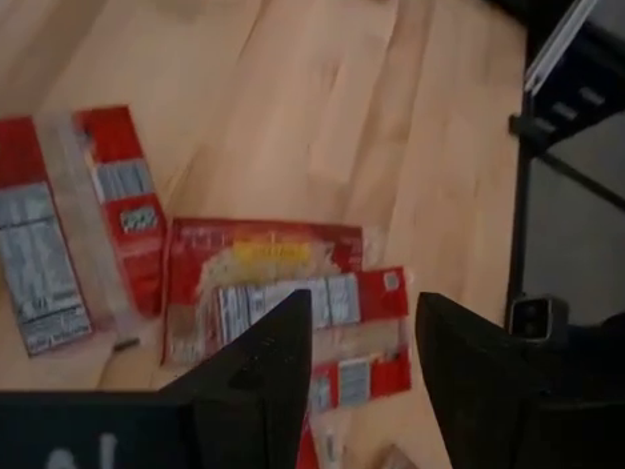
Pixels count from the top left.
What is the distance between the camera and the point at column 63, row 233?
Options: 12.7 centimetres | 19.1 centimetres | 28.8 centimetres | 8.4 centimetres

28.8 centimetres

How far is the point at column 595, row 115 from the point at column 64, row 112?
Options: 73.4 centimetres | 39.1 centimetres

73.4 centimetres

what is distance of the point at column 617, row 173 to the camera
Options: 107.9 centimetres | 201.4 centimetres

201.4 centimetres

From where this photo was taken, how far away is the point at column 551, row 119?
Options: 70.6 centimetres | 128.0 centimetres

70.6 centimetres

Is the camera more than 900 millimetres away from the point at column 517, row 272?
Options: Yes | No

No

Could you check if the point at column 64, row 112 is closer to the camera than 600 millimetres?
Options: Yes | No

Yes

